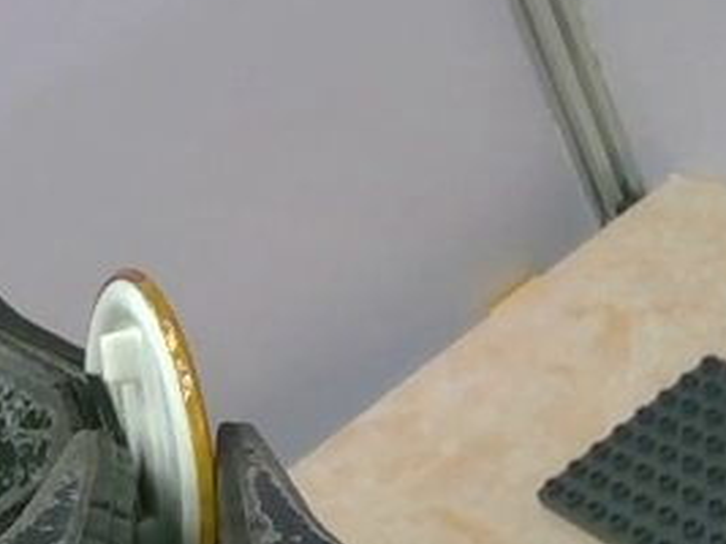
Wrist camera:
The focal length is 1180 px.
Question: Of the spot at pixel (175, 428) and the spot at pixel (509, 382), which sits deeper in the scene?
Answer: spot at pixel (509, 382)

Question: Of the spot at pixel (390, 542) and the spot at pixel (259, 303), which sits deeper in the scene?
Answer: spot at pixel (259, 303)

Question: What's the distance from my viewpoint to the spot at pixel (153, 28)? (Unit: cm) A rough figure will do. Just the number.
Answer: 72

